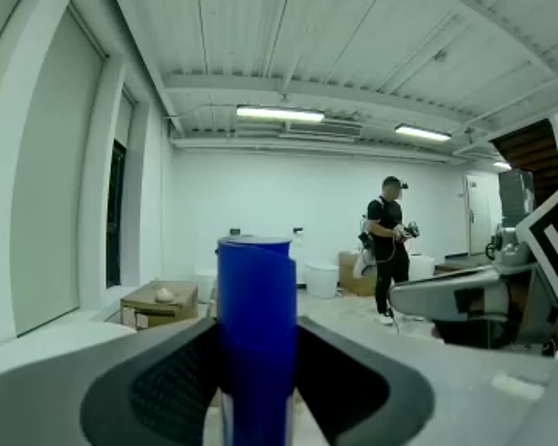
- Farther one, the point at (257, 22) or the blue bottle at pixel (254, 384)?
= point at (257, 22)
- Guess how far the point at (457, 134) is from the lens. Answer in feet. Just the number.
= 12
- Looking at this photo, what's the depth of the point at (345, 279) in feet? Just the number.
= 12
